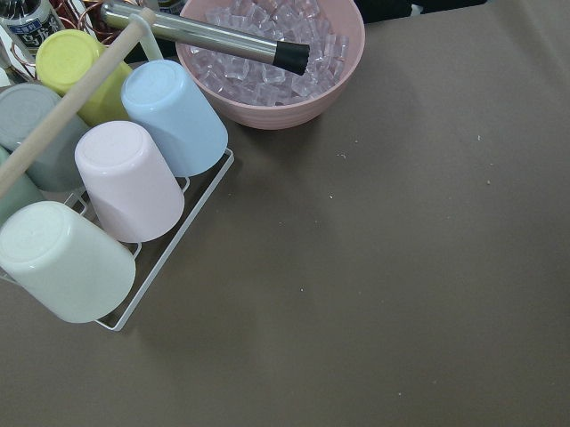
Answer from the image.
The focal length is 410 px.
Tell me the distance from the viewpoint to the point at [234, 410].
38.6 cm
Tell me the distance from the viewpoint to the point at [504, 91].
51.8 cm
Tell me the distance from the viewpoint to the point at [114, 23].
36.0 cm
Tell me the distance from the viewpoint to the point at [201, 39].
39.3 cm
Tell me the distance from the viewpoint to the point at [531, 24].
55.9 cm
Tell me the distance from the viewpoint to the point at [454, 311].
41.9 cm
